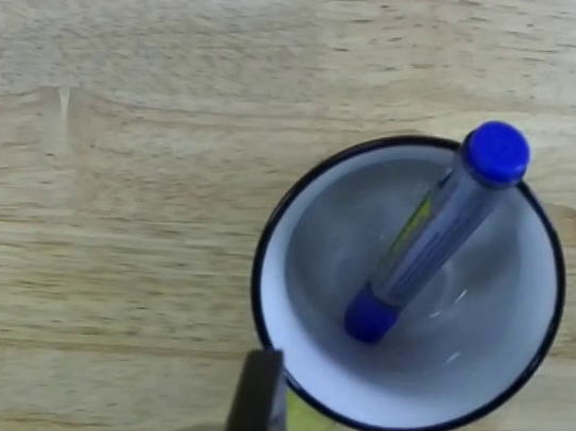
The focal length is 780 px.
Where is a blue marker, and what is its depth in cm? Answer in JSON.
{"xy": [488, 166], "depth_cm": 20.4}
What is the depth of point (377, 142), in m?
0.227
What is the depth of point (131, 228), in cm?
32.1
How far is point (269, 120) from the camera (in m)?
0.310
